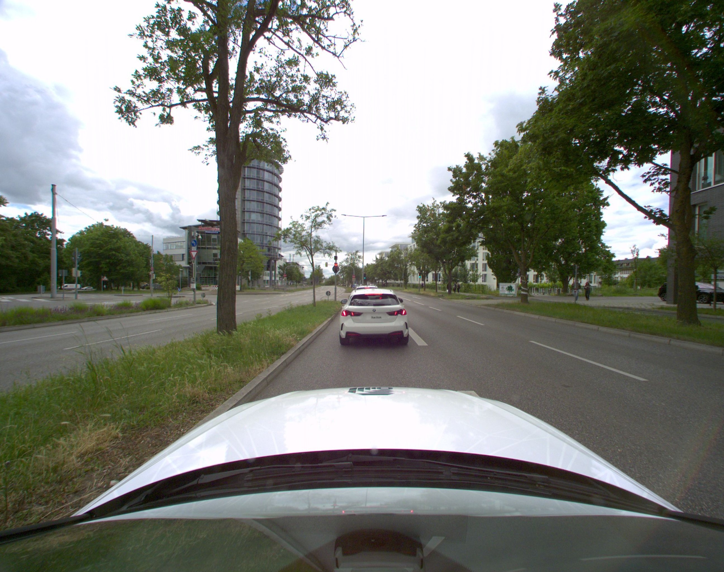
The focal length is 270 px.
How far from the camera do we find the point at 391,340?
6579mm

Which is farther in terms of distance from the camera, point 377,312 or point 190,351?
point 377,312

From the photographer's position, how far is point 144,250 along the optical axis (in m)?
54.6

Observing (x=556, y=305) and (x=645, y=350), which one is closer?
(x=645, y=350)

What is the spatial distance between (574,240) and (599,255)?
3.02 meters

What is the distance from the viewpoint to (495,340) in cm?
746

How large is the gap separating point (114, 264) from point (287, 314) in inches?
2196

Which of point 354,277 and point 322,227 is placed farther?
point 354,277

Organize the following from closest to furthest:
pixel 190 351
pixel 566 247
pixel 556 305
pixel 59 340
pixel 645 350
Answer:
pixel 190 351 < pixel 645 350 < pixel 59 340 < pixel 556 305 < pixel 566 247

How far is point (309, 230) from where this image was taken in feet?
51.6

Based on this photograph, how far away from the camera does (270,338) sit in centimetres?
644

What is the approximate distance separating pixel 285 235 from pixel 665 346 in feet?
51.6

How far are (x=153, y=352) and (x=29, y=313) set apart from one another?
39.9 feet

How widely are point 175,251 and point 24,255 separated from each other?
3363 centimetres

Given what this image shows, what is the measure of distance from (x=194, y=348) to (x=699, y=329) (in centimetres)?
1180

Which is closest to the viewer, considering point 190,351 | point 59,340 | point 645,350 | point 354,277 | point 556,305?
point 190,351

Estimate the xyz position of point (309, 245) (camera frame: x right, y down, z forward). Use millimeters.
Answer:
(-3331, -2191, 15680)

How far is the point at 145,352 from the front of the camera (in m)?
4.62

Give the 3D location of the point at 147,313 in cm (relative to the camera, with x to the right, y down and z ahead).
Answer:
(-1348, 176, 1666)

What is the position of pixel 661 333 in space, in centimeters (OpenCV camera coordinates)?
(767, 126, 706)

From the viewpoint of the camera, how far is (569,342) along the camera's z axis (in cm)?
701

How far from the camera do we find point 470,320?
11.3m

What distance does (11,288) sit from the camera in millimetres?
48894
